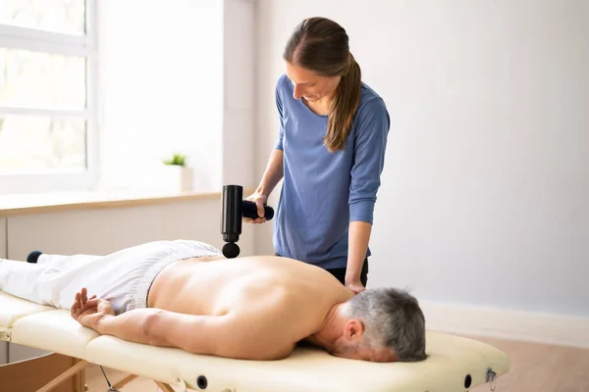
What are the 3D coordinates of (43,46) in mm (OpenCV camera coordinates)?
(-1310, -782, 3904)

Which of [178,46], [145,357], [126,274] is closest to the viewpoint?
[145,357]

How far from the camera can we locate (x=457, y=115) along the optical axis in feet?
12.9

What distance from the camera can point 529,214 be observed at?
3787 millimetres

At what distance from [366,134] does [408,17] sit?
2189 mm

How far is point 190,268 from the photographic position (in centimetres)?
204

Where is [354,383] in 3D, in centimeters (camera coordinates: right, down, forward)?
(12, 36, 143)

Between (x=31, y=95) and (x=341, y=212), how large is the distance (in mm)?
2412

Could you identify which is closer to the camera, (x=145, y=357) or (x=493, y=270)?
(x=145, y=357)

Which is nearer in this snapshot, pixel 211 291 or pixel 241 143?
pixel 211 291

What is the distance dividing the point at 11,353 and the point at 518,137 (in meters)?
2.58

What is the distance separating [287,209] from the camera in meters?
2.23

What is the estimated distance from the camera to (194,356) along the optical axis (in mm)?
1646

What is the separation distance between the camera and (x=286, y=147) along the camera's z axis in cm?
220

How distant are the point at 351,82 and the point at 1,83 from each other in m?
2.41

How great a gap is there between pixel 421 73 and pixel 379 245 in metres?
0.97

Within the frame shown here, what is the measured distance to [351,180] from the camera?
2.05m

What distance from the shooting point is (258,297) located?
1.71 m

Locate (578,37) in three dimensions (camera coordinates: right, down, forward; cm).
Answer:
(139, -77, 365)

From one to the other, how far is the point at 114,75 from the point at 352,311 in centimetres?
300

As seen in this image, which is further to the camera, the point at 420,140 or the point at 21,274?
the point at 420,140

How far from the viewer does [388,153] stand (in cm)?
411

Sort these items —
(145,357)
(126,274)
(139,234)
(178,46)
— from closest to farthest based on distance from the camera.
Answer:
1. (145,357)
2. (126,274)
3. (139,234)
4. (178,46)
